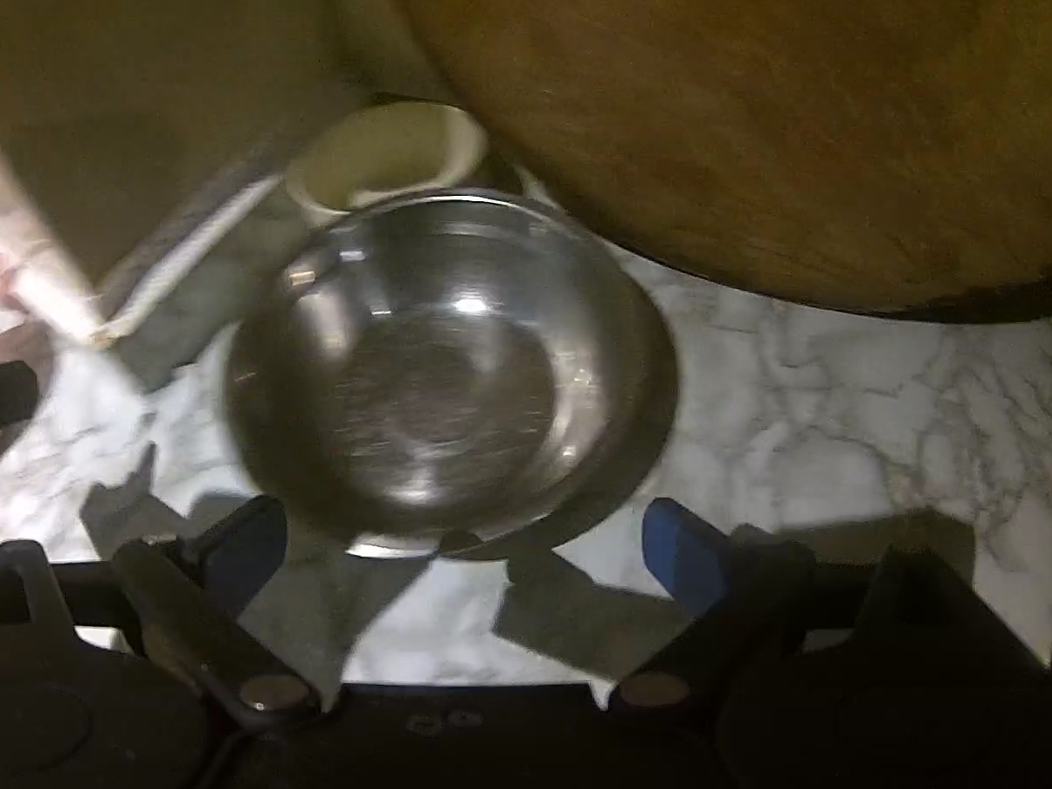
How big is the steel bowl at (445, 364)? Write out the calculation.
Real span: about 17.9 cm
Edge pixels: (303, 520), (574, 222)
Span in the image = sqrt((574 - 303)^2 + (520 - 222)^2) = 403 px
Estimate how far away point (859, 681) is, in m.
0.052
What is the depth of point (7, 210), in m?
0.271
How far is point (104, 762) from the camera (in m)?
0.041
